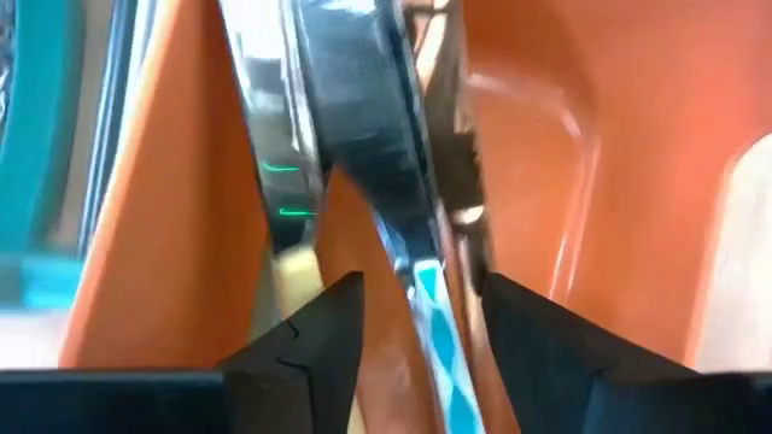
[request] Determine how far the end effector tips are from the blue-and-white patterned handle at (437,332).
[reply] 14 millimetres
